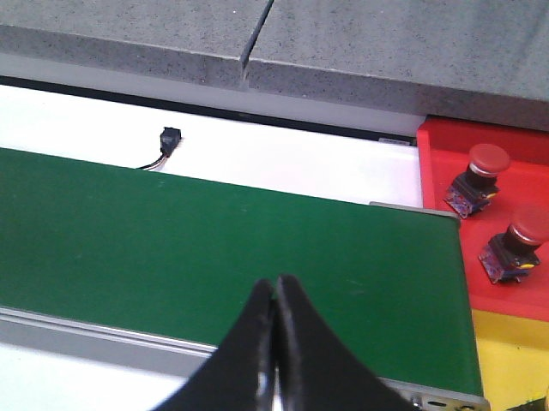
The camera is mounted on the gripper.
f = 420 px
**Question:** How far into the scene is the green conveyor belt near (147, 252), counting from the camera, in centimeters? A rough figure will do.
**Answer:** The green conveyor belt near (147, 252) sits about 33 centimeters away.

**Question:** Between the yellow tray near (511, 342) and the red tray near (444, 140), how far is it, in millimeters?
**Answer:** The distance is about 245 millimeters.

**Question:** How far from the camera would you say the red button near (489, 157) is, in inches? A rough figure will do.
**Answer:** Roughly 16 inches from the viewpoint.

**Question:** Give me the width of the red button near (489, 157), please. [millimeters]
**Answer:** Looks like 36 millimeters.

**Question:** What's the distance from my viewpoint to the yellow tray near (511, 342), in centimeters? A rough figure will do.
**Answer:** Close to 36 centimeters.

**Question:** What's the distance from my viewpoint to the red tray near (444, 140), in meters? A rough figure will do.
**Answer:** Roughly 0.51 meters from the viewpoint.

